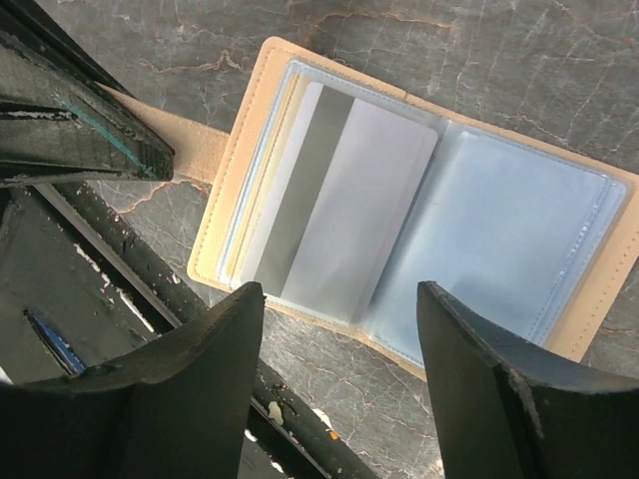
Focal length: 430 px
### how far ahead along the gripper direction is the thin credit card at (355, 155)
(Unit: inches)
2.1 inches

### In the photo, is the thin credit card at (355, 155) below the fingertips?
no

